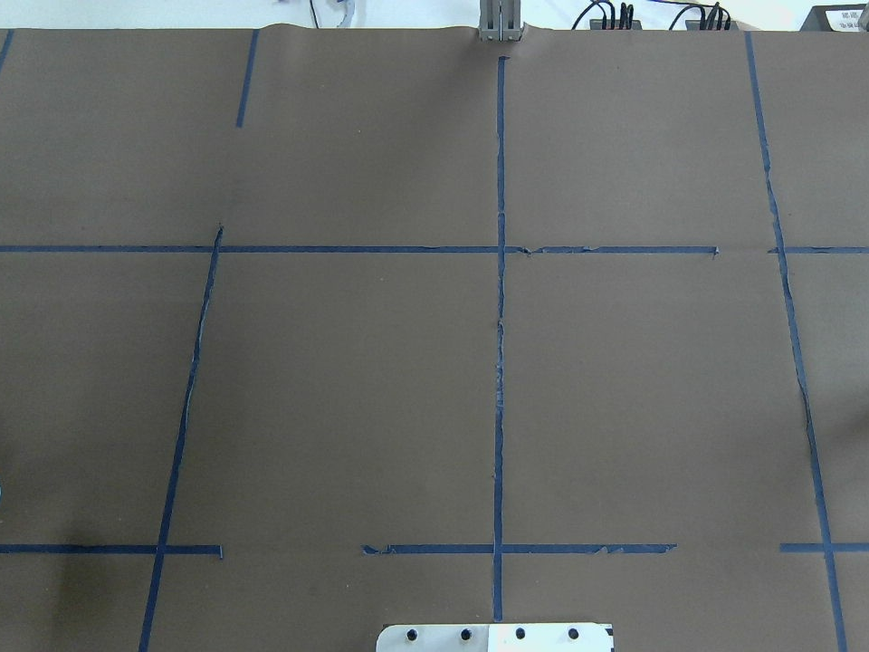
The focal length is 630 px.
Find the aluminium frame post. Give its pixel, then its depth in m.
(500, 20), 0.992 m
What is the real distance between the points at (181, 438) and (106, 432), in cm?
9.6
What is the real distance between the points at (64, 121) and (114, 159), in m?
0.119
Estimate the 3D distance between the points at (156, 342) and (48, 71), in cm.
52.4
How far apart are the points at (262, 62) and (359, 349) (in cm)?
52.1
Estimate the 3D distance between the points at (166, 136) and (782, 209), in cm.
93.7
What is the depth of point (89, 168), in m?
0.936
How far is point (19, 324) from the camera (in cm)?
85.3
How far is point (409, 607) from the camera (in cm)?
73.2
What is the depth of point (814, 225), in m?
0.913
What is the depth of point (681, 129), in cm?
97.4
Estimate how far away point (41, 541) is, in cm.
75.5
